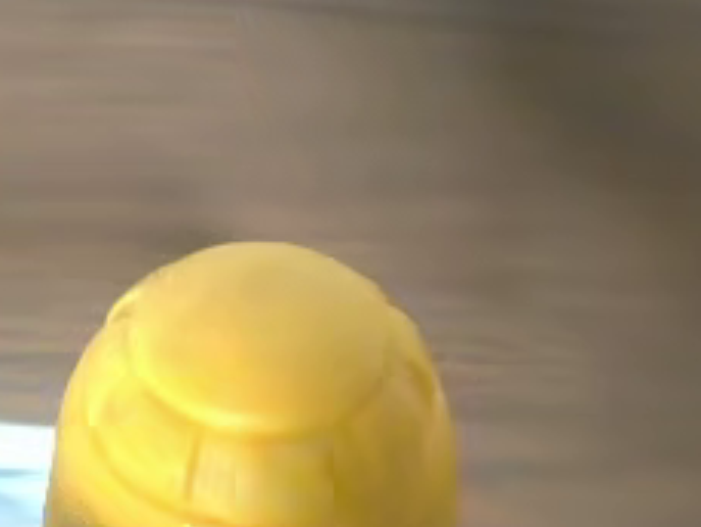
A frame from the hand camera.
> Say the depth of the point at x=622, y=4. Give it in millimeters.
Measured from the camera, the point at x=622, y=4 is 335 mm away.
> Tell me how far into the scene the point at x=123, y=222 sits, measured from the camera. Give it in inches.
The range from the camera to the point at x=123, y=222 is 12.3 in.
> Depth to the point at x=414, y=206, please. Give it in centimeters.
The range from the camera to the point at x=414, y=206 is 32.1 cm.
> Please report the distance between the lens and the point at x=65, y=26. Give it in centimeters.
From where the picture was taken, the point at x=65, y=26 is about 32.0 cm away.
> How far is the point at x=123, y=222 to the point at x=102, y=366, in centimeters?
The point at x=102, y=366 lies at a distance from the point at x=123, y=222 of about 24.6 cm.
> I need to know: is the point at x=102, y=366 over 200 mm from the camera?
No
